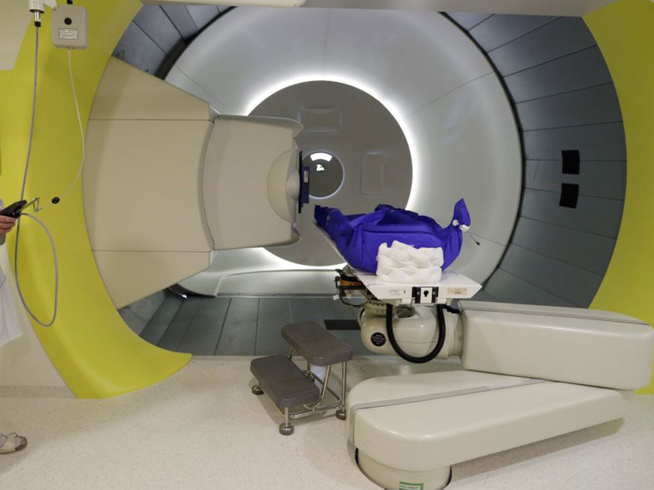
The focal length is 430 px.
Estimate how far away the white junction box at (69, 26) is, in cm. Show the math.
Edges: (69, 4), (69, 49)
Actual size ≈ 19.4 cm
Size in pixels = 49 - 4 = 45 px
Distance = focal length · actual size / size in pixels = 430 · 19.4 / 45 = 185.4 cm
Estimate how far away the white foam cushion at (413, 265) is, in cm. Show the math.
Edges: (376, 259), (442, 267)
Actual size ≈ 25.5 cm
Size in pixels = √((442 - 376)² + (267 - 259)²) = 66 px
Distance = focal length · actual size / size in pixels = 430 · 25.5 / 66 = 166.1 cm
